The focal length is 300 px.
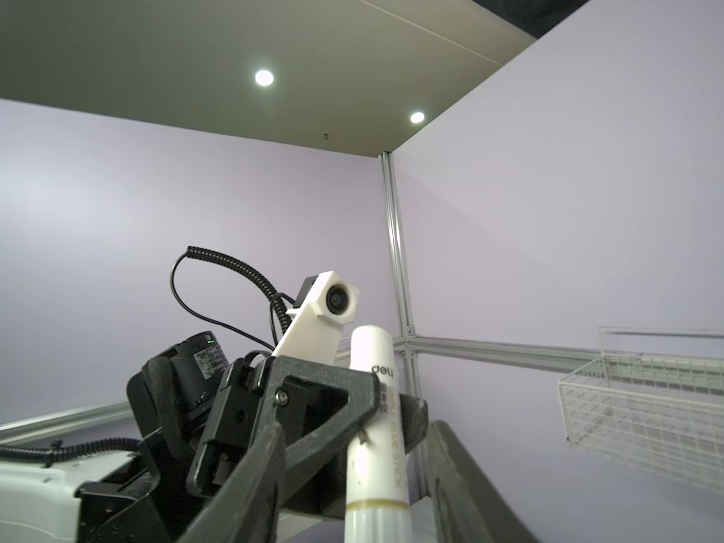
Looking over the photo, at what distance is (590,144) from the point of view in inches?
20.34

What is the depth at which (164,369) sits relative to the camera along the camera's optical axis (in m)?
0.225

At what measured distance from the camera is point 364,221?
0.925 meters

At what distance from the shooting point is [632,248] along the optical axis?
481mm

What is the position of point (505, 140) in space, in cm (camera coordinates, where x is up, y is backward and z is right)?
(25.7, -64.3, 30.0)

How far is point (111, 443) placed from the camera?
10.78 inches

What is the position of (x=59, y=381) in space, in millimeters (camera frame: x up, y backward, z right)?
(-186, -536, -547)

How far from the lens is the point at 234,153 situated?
74.6 cm

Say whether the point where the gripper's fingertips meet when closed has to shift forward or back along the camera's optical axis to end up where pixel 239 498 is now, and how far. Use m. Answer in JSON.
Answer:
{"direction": "back", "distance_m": 0.030}

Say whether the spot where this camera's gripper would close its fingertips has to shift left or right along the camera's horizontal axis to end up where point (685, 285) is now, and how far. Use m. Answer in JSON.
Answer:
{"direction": "right", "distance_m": 0.451}

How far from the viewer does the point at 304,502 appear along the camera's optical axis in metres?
0.160

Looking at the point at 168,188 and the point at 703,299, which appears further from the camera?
the point at 168,188

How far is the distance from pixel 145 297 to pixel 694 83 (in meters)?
0.958

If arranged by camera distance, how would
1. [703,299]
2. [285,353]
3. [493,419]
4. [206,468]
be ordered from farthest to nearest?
1. [493,419]
2. [703,299]
3. [285,353]
4. [206,468]

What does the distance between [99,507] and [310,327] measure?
7.42 inches

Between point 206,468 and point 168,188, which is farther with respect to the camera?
point 168,188

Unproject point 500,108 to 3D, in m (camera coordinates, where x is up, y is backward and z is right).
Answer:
(0.320, -0.645, 0.292)

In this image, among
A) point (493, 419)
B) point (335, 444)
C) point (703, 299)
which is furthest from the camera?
point (493, 419)

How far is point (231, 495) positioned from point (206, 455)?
0.109m

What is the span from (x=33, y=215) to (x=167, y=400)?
23.48 inches

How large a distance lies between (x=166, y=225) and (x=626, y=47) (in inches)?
34.61

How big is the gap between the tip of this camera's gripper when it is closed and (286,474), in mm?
63

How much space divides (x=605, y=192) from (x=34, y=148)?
102.2 centimetres

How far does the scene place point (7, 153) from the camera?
0.530 meters

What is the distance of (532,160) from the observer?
0.599 metres

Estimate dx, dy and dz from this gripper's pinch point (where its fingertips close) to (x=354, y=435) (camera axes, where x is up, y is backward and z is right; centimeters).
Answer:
(-1.6, -3.5, -0.1)

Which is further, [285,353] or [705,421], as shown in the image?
[705,421]
